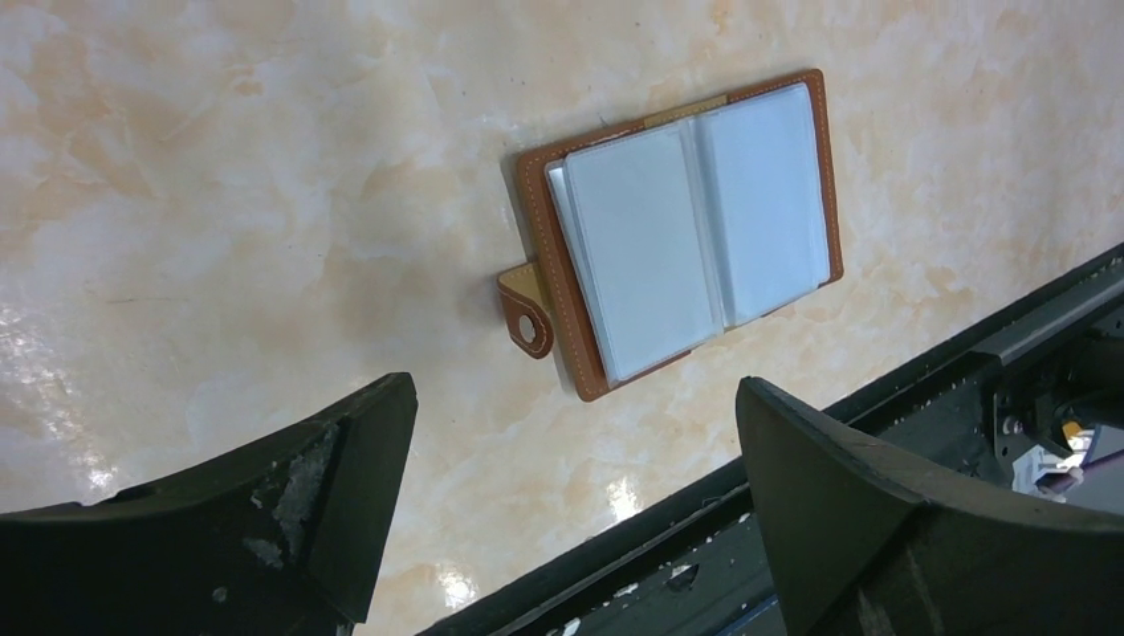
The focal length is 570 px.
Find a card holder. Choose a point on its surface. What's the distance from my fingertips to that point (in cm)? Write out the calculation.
Where the fingertips would meet: at (571, 392), depth ≈ 14.9 cm
Card holder: at (724, 278), depth ≈ 25.6 cm
Ahead = object depth − fingertip depth = 25.6 − 14.9 = 10.7 cm
Right of the fingertips ≈ 6.8 cm
Down from the fingertips ≈ -3.7 cm
Total distance = √(ahead² + right² + down²) = √(10.7² + 6.8² + (-3.7)²) = 13.2 cm
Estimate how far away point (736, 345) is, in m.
0.280
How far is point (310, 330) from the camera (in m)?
0.196
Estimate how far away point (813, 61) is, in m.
0.265
